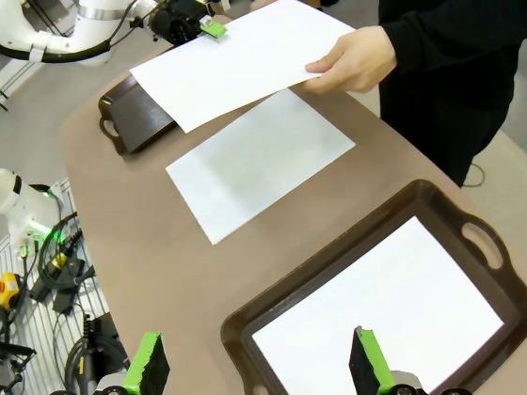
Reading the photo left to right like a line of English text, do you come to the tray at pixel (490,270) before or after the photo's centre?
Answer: after
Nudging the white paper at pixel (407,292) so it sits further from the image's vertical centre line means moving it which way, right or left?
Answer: right
